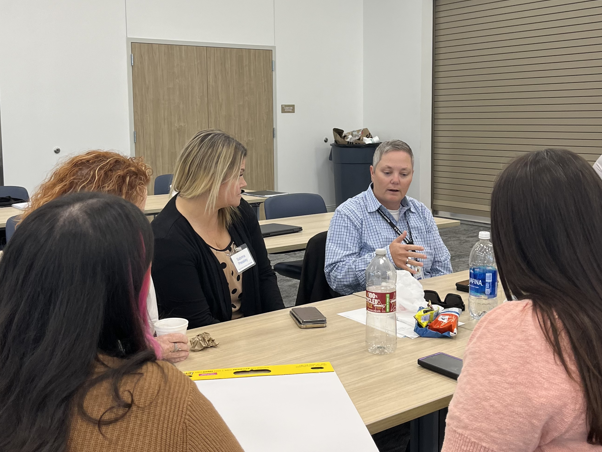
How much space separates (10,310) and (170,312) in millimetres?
1459

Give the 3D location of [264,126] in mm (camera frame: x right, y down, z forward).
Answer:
(-482, -1319, 8243)

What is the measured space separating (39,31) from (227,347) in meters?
5.74

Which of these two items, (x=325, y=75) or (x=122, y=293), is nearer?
(x=122, y=293)

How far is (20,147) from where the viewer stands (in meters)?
6.55

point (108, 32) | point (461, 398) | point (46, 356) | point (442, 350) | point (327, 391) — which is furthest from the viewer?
point (108, 32)

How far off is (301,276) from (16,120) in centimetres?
478

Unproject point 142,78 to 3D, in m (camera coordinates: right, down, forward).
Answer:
(-1.84, -1.71, 7.22)

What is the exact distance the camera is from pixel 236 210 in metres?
2.71

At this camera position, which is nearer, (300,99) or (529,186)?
(529,186)

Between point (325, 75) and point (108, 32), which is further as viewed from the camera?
point (325, 75)

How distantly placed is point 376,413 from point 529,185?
648mm

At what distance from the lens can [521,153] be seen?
47.8 inches

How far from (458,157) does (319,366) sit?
700cm

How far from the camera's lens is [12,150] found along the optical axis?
6.51m

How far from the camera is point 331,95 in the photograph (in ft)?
28.7

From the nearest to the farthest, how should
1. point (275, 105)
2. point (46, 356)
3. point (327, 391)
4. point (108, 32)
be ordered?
1. point (46, 356)
2. point (327, 391)
3. point (108, 32)
4. point (275, 105)

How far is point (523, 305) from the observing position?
107 centimetres

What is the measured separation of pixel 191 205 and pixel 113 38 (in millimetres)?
5169

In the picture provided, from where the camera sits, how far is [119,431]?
86 cm

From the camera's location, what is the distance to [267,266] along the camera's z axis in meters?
2.77

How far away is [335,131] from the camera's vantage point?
8.61m

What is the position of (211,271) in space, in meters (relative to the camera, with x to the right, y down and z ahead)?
(-0.35, 0.18, 2.45)
